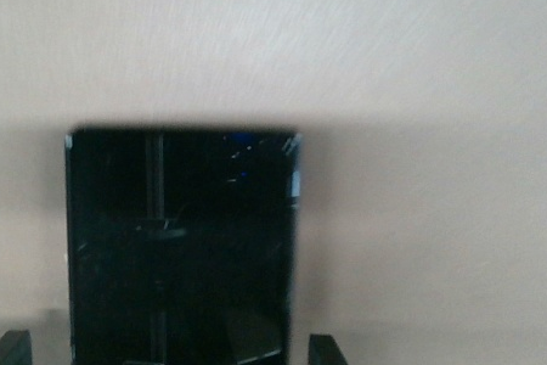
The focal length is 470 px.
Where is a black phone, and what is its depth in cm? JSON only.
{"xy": [179, 245], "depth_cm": 14.1}
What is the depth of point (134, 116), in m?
0.152
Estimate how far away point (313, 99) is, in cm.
14.5
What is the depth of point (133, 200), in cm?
14.0
